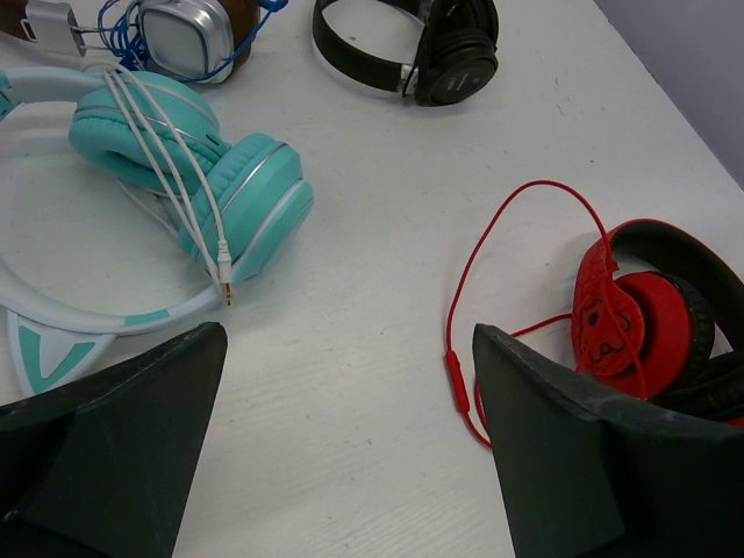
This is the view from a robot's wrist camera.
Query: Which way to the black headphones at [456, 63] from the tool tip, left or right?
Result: right
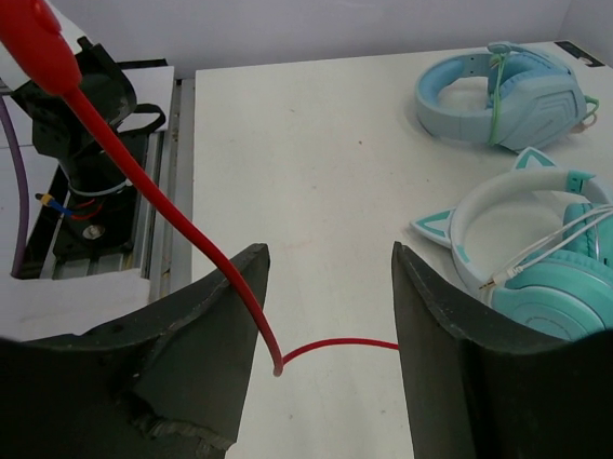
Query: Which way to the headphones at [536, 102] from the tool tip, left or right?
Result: right
